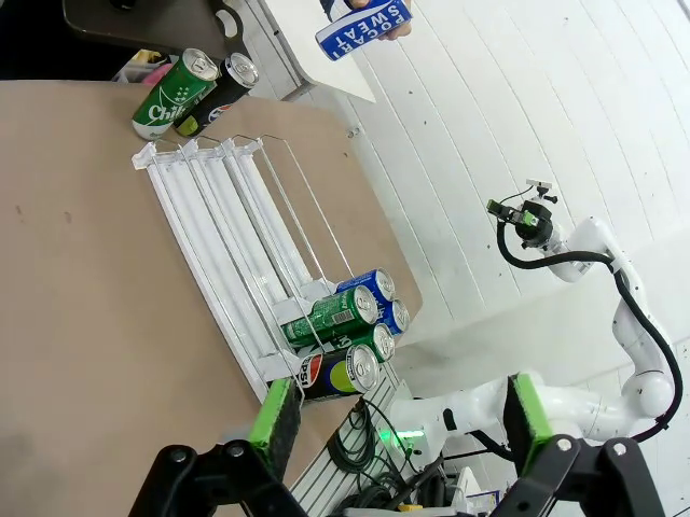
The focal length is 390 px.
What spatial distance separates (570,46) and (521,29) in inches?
9.56

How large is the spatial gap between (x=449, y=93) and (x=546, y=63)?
487 mm

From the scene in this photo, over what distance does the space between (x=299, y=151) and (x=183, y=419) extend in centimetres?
58.2

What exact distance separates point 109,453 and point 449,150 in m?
1.75

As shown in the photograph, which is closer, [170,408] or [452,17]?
[170,408]

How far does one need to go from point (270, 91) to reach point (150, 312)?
2.09 metres

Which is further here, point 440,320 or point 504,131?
point 440,320

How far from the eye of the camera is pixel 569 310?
162.1 cm

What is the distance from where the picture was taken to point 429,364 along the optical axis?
203.0 cm

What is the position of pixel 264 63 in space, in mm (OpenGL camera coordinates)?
(-476, 1205, -2115)

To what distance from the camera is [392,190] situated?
1898 mm

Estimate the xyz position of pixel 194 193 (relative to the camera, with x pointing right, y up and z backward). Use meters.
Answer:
(-0.199, 0.093, -0.491)

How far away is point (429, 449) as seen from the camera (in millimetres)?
903

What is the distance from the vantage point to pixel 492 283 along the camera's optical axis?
1.78 m

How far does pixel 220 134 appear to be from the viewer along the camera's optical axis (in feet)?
1.94

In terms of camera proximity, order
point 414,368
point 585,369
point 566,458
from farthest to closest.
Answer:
1. point 414,368
2. point 585,369
3. point 566,458

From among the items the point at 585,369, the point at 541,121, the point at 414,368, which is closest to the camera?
the point at 541,121

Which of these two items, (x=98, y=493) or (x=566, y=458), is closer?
(x=566, y=458)

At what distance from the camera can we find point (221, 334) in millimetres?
460

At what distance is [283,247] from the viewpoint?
617mm

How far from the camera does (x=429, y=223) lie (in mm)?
1869

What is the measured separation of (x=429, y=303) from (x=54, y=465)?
1.87 m

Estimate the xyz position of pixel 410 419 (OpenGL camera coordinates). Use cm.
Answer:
(16.5, -39.0, -91.1)
